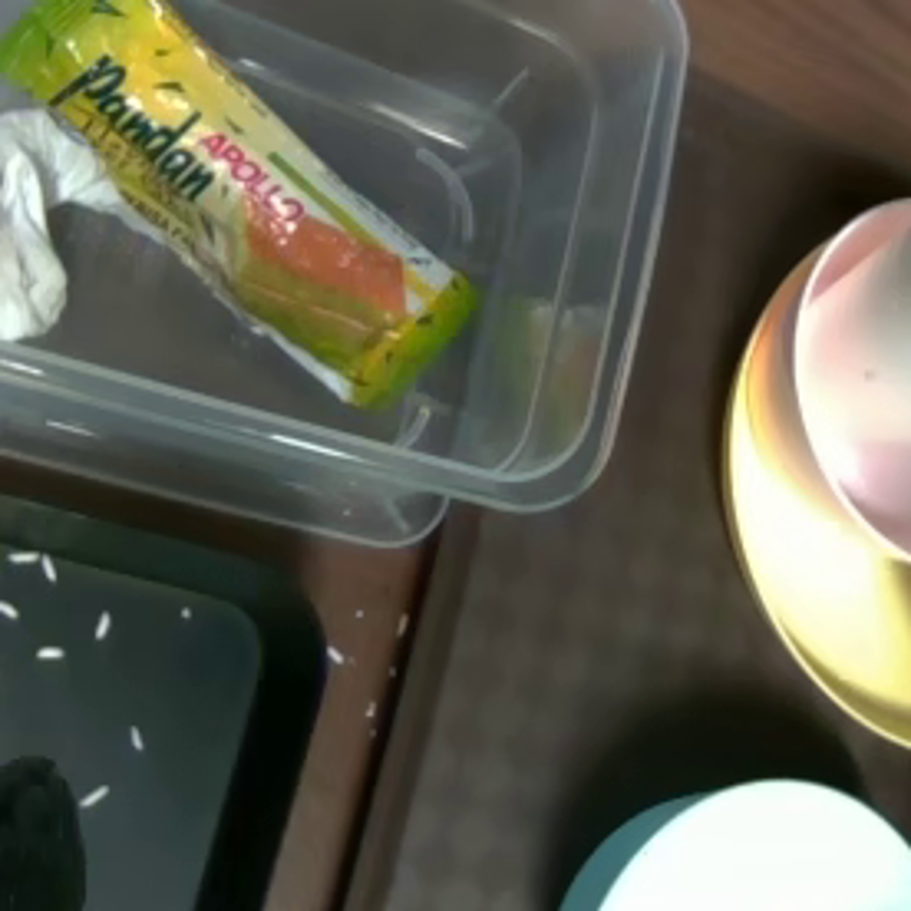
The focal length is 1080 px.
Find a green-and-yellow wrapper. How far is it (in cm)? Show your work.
Position in the image: (269, 226)
Edges: (41, 1), (424, 365)
Apparent size = √((424 − 41)² + (365 − 1)²) = 528 px
Actual size ≈ 13.2 cm
Depth = focal length × actual size / apparent size = 1080 × 13.2 / 528 = 27.0 cm
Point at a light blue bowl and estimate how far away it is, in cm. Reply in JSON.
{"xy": [754, 909], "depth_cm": 32.1}
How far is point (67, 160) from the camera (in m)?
0.269
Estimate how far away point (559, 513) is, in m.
0.329
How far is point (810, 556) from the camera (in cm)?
35.4
